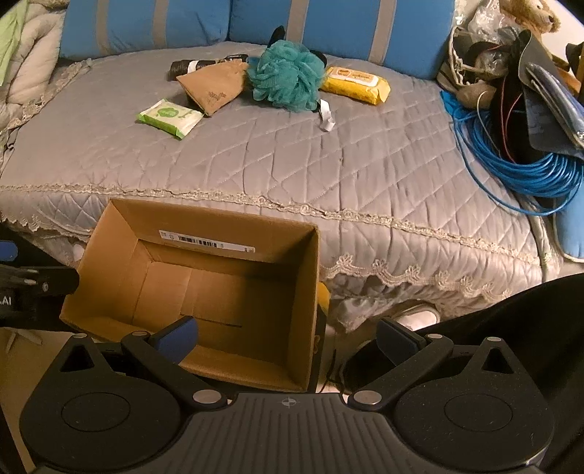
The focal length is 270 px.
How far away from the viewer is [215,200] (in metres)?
0.334

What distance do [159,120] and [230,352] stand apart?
364 mm

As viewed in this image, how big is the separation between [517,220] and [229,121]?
53.3 centimetres

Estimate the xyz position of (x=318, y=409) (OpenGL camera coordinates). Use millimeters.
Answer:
(6, -34, -53)

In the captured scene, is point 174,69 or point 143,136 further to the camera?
point 174,69

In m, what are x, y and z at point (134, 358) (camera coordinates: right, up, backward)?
(-0.047, -0.033, -0.070)

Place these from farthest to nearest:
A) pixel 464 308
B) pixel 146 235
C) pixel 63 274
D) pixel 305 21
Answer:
pixel 305 21 > pixel 464 308 > pixel 146 235 > pixel 63 274

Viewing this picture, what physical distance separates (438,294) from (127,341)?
437 mm

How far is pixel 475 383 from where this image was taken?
5.3cm

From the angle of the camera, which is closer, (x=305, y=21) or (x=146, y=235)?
(x=146, y=235)

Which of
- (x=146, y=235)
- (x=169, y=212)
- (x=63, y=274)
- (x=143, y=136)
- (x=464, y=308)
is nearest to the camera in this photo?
(x=63, y=274)

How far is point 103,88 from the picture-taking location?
1.492 ft

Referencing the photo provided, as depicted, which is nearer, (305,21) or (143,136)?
(143,136)

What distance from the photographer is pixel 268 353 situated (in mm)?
360

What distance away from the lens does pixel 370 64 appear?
21.29 inches

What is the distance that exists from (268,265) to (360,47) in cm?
60.9

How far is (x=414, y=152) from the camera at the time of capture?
394 mm

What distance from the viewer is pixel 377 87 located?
16.93 inches

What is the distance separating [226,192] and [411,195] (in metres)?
0.253

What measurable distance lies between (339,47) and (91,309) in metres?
0.754

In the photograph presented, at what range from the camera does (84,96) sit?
0.438 m

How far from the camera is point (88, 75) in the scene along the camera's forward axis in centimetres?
50.0

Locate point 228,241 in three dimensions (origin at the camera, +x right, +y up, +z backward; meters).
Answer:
(-0.071, 0.014, -0.316)
